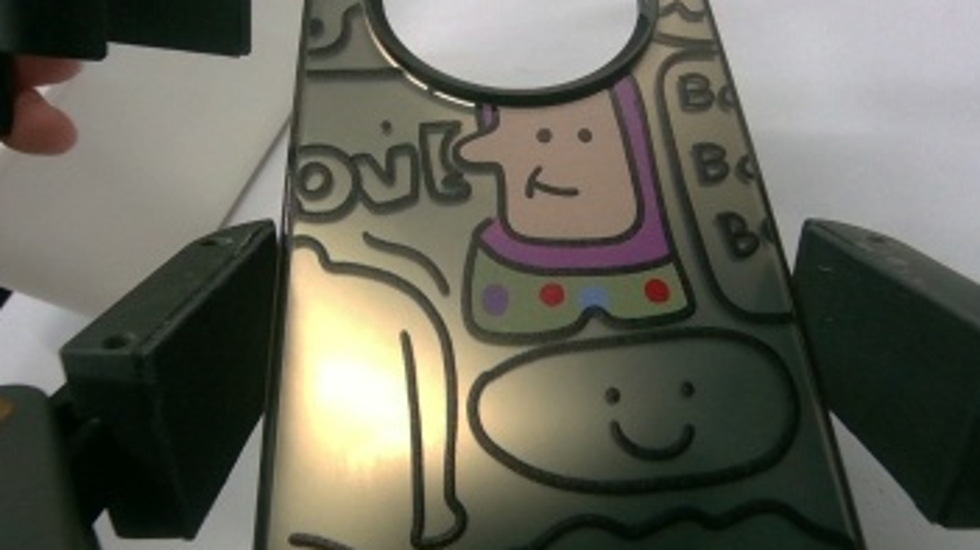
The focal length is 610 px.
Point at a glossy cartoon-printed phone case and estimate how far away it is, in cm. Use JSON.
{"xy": [548, 434], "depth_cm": 7.4}
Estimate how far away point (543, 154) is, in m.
0.09
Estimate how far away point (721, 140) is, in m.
0.09
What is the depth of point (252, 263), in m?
0.08
